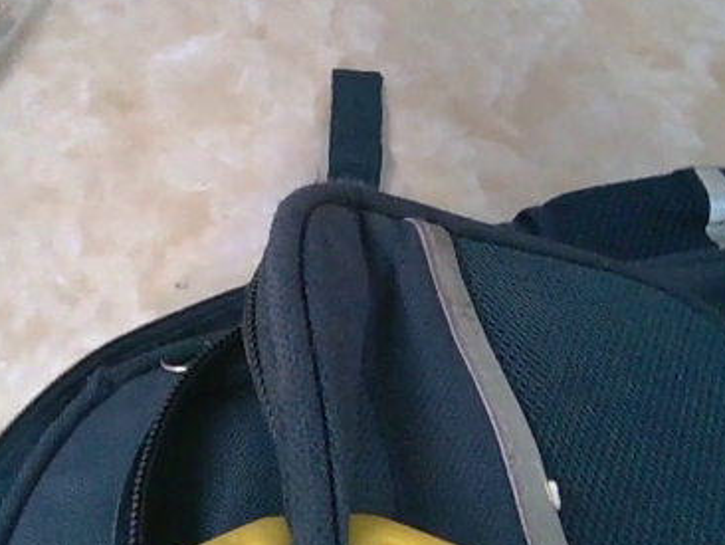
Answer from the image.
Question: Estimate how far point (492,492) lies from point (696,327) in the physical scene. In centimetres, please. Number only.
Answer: 7.7

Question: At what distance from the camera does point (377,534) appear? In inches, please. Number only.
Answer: 3.3

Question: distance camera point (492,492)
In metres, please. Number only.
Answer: 0.130

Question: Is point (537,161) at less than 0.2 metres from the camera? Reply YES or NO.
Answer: NO.

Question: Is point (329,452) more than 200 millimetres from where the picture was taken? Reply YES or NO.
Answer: NO.

